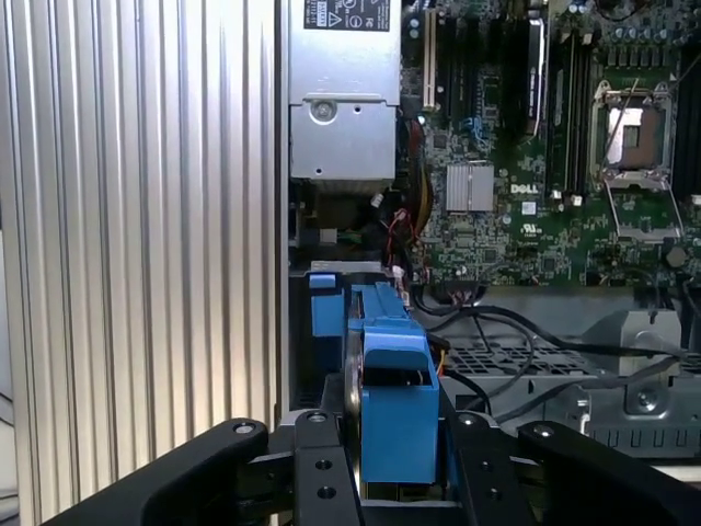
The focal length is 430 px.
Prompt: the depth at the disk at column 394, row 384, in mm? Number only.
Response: 121

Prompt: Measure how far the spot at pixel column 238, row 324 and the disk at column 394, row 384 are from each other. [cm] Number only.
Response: 33.9

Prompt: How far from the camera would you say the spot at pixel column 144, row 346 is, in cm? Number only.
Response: 43.3

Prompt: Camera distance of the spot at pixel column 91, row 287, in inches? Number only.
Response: 16.8

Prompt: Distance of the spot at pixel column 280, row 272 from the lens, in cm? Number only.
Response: 26.0

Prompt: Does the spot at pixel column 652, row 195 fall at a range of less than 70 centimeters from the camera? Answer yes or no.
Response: Yes

